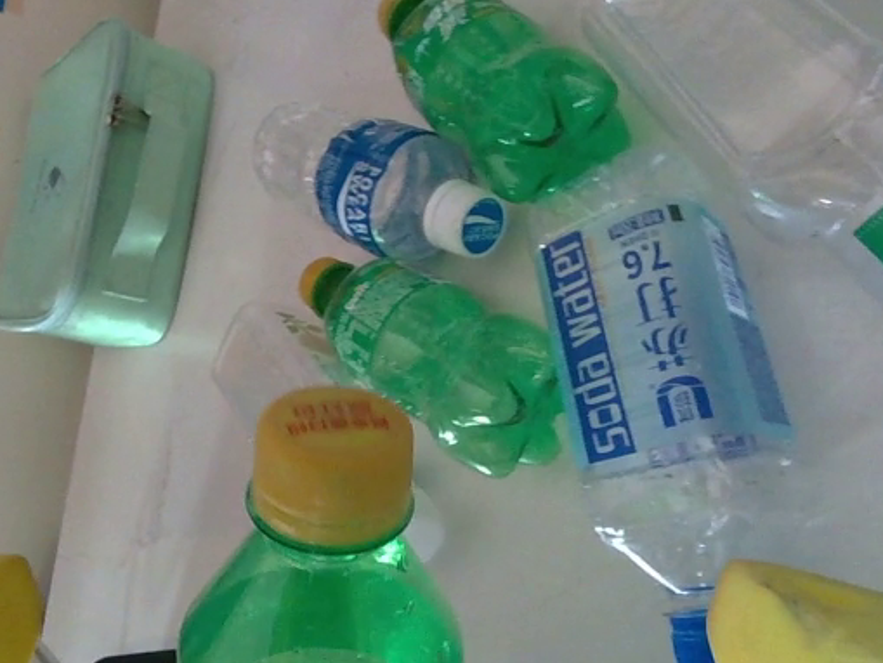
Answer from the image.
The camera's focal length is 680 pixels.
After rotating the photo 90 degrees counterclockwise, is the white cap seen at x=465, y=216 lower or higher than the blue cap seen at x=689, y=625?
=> lower
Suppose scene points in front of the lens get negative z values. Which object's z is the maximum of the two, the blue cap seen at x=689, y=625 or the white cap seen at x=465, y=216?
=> the blue cap
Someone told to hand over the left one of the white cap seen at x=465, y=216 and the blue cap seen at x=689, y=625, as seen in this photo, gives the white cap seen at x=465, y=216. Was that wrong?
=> no
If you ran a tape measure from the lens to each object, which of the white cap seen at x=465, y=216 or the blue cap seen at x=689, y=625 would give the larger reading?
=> the white cap
